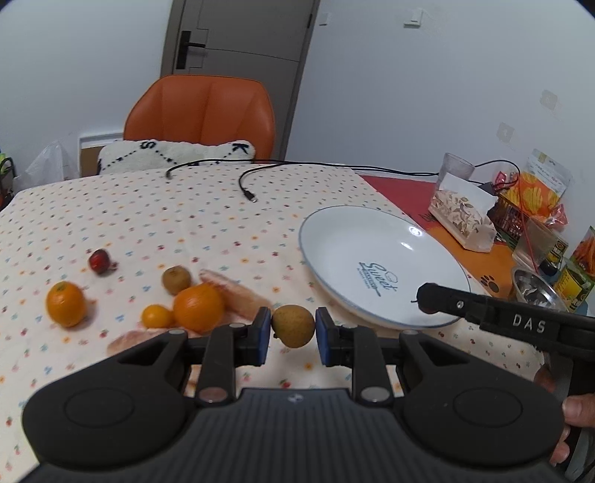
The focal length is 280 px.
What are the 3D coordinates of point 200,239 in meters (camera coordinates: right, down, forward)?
(-0.111, -0.011, 0.311)

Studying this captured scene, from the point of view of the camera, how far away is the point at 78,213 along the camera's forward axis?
0.300 m

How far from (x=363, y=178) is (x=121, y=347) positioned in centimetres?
59.0

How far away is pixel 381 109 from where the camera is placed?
3.582 ft

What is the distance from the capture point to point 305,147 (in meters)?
1.678

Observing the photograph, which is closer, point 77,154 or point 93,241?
point 93,241

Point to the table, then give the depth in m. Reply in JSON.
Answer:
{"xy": [156, 208], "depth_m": 0.346}

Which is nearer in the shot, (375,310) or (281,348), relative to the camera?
(281,348)

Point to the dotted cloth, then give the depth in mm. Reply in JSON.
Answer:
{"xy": [112, 223], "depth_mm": 299}

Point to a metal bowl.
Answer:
(536, 290)

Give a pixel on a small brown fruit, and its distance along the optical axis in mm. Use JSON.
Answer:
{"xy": [293, 326], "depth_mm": 147}

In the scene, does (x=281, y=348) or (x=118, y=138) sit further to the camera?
(x=118, y=138)

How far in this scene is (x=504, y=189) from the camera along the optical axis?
600mm

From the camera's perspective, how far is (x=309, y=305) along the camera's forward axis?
0.862ft

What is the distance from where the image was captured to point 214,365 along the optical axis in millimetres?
74

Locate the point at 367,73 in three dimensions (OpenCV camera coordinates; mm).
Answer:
(348, -838, 1105)

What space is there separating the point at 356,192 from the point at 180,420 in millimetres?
525

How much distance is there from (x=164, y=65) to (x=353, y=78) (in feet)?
3.422

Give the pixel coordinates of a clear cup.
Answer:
(458, 172)

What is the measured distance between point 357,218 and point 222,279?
0.218m

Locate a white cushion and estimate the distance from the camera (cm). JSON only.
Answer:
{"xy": [175, 156], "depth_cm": 70.4}

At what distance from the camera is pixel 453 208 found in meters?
0.473

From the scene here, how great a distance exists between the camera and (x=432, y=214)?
53.1cm
